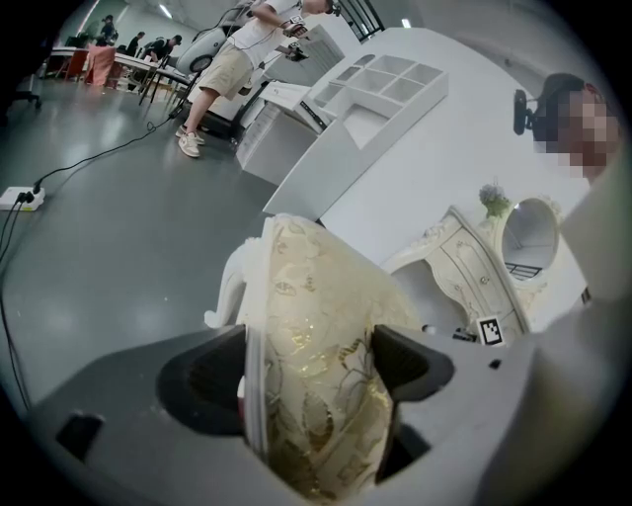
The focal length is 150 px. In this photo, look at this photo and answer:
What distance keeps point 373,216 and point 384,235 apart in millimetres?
175

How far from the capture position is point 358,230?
1175 millimetres

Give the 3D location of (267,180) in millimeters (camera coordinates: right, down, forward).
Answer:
(-500, -750, 1410)

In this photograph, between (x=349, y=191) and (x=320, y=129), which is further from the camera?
(x=349, y=191)

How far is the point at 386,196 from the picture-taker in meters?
1.052

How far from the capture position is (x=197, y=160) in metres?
0.800

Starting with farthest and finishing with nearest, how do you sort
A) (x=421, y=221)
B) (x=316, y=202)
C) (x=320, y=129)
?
1. (x=316, y=202)
2. (x=421, y=221)
3. (x=320, y=129)

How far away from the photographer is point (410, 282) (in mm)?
856

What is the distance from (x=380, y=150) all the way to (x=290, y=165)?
868 mm

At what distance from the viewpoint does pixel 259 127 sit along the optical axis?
1.078 m

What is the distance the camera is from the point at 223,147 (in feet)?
4.080

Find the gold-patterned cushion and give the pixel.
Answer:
[316, 337]

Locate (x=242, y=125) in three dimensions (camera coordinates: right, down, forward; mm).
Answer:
(-972, -1704, 1503)

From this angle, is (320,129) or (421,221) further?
(421,221)

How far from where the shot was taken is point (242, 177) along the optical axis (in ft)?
3.629

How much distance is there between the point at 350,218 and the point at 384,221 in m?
0.294

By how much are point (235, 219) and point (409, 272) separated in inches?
42.10

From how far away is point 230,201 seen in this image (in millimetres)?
808
